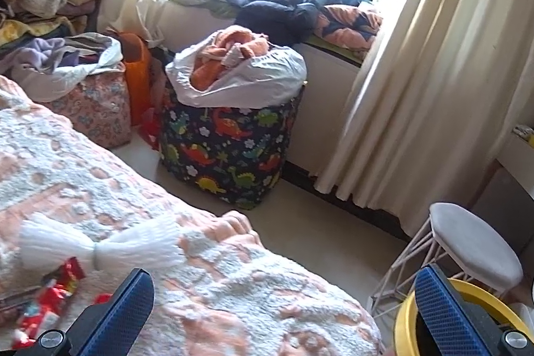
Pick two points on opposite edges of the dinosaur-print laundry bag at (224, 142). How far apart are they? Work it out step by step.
True span ≈ 51.1 cm
Endpoints: (159, 136), (287, 149)
Span in the image = √((287 − 159)² + (149 − 136)²) = 129 px
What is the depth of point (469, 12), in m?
0.96
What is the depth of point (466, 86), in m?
1.09
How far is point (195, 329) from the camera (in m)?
0.23
